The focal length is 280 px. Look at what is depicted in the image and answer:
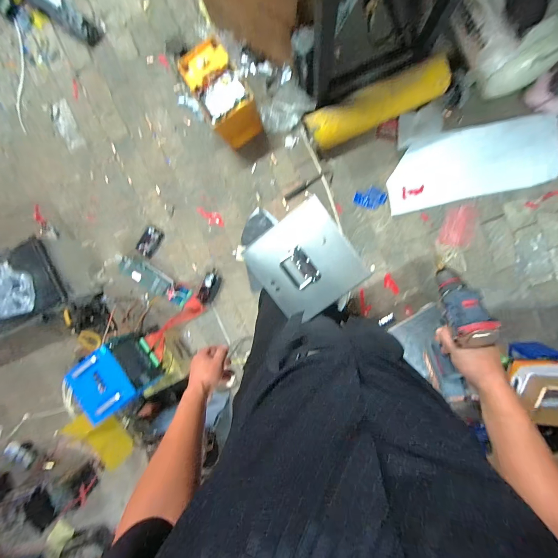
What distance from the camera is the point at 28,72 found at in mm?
1374

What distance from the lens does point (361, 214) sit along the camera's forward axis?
1345 millimetres

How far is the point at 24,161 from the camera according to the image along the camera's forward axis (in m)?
1.423

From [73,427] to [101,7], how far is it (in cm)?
207.4

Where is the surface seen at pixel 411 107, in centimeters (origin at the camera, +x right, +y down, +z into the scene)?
(57.6, -74.7, 122.2)

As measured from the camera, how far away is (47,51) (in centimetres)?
134.3

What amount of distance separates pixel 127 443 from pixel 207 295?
1.013m

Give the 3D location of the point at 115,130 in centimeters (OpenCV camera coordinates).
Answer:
(-81.6, -73.7, 140.0)

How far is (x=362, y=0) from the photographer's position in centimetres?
119.9

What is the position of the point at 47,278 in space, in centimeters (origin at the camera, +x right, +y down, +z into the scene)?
(-107.8, -0.3, 130.8)

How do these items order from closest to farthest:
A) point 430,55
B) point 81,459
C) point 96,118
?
1. point 430,55
2. point 96,118
3. point 81,459

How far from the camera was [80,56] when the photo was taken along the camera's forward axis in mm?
1344

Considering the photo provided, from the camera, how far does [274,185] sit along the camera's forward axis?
137.3 centimetres

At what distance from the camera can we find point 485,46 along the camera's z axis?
1009mm

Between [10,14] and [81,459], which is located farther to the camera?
[81,459]

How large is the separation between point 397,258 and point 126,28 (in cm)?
168.6

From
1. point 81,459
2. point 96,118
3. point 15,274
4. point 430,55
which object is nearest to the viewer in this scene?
point 430,55

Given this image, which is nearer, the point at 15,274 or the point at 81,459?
the point at 15,274

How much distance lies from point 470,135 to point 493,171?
188 millimetres

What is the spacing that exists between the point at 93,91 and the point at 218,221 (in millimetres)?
867

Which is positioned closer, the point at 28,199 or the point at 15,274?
the point at 15,274

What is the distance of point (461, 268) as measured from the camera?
1.319 metres

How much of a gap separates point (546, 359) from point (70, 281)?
2121mm
